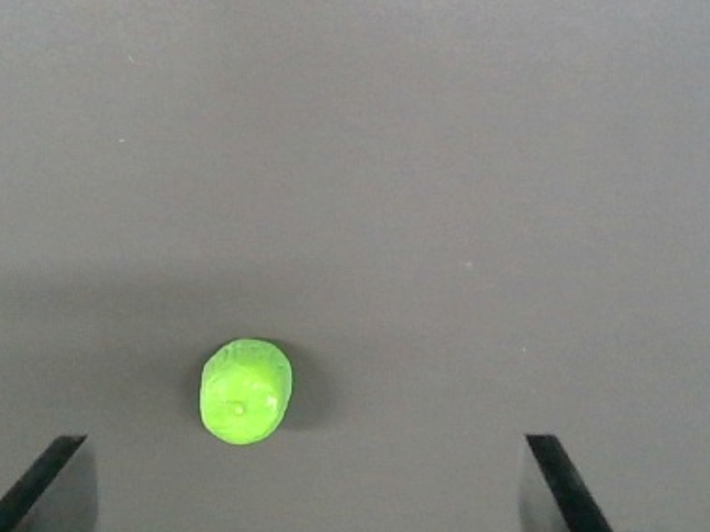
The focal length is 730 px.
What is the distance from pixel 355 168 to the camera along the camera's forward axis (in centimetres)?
56.9

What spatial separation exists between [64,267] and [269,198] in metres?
0.18

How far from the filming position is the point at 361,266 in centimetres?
59.1

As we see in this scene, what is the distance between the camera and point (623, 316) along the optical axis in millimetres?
603

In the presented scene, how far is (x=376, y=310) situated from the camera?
60.1 cm

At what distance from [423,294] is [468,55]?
194 mm

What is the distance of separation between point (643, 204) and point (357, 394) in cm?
28.1

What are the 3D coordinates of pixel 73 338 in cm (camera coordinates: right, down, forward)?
(-23.6, 6.0, 60.7)

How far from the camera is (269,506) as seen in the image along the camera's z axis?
0.65 m

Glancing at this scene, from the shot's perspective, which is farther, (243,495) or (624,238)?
(243,495)

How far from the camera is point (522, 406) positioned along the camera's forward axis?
2.050 ft

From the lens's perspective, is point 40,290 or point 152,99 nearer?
point 152,99

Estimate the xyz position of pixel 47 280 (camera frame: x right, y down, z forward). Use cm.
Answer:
(-25.4, 1.2, 59.3)

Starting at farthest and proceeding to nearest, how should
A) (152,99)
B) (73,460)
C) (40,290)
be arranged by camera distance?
1. (40,290)
2. (152,99)
3. (73,460)

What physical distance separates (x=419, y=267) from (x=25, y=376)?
0.35 metres

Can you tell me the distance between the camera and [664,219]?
0.58 m

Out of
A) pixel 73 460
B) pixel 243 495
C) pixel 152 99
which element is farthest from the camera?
pixel 243 495

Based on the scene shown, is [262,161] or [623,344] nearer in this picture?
[262,161]

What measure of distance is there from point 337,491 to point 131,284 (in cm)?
25.2

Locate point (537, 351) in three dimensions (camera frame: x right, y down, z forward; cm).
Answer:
(15.1, 7.0, 61.1)

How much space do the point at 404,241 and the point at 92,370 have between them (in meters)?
0.28

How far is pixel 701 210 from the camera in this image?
57.9 cm

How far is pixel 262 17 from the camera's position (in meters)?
0.54
